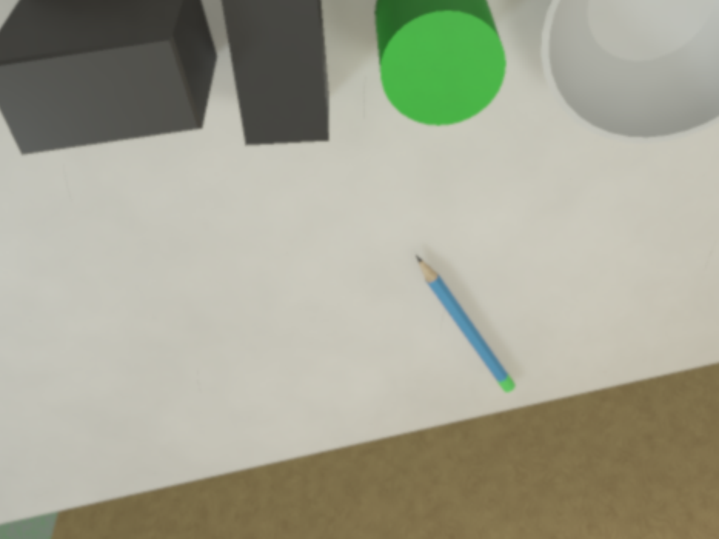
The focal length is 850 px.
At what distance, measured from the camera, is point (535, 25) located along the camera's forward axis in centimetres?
36.8

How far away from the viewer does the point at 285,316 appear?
47.9cm

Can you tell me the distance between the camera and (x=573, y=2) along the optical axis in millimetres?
351

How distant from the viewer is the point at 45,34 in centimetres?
31.9

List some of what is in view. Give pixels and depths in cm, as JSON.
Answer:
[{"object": "block", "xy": [277, 45], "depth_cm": 33.2}, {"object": "cylinder", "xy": [438, 42], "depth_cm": 31.6}, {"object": "pencil", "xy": [467, 327], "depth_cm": 47.8}]

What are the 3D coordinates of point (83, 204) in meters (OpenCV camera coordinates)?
(-0.136, -0.032, 0.424)

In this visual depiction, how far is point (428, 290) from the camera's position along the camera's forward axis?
469 mm

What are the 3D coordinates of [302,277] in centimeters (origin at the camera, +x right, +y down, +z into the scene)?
(-3.1, 0.5, 46.1)

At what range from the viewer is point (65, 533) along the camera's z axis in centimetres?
77.3

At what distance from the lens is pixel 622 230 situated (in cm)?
44.5

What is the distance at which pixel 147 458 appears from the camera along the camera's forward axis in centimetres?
56.0
